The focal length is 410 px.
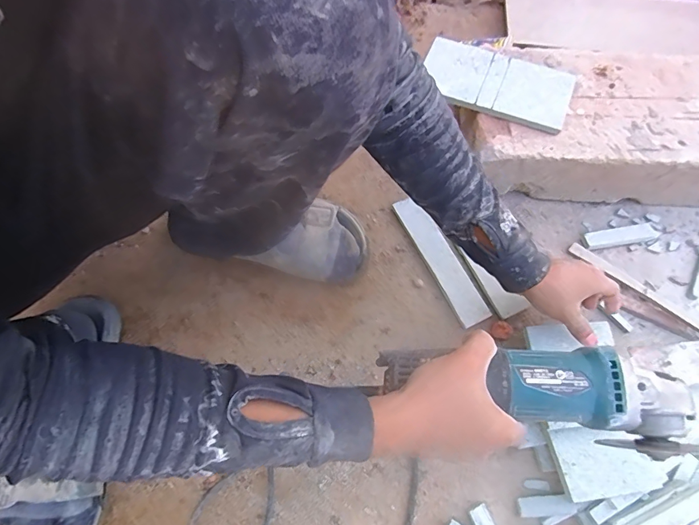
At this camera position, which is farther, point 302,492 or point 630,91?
point 630,91

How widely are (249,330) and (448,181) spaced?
0.309 m

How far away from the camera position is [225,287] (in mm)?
554

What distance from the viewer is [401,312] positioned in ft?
1.765

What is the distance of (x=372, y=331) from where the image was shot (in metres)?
0.527

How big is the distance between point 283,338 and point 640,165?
0.509m

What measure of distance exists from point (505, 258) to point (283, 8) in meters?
0.322

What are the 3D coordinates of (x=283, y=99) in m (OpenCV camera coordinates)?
(-0.025, -0.063, 0.162)

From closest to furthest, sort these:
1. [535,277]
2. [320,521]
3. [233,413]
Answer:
[233,413] → [535,277] → [320,521]

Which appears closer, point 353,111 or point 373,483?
point 353,111

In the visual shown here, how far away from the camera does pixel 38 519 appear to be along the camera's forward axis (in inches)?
16.31

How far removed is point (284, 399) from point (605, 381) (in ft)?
0.794

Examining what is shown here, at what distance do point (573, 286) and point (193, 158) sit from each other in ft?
1.257

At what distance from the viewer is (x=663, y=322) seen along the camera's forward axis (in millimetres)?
521

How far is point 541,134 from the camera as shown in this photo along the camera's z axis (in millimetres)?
527

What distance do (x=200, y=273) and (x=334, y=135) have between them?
1.394 ft

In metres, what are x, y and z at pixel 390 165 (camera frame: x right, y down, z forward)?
(0.040, -0.092, 0.396)

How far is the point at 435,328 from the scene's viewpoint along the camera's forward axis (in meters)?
0.528

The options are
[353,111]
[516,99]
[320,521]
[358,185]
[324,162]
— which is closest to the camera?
[353,111]

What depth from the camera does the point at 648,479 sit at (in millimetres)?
419

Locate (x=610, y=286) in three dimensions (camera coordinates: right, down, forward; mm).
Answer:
(287, 26, 437)

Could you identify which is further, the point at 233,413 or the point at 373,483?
the point at 373,483

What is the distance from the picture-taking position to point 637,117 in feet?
1.780
